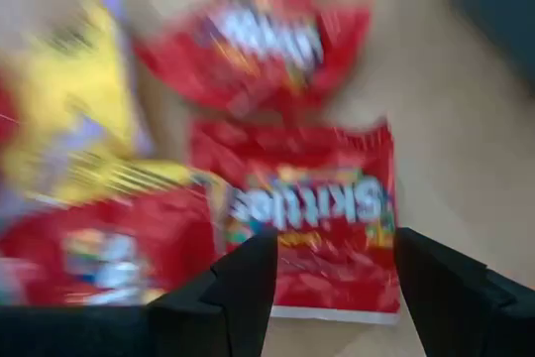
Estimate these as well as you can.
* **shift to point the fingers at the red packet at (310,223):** left 0.9 centimetres / up 0.0 centimetres
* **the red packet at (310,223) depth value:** 11.7 centimetres
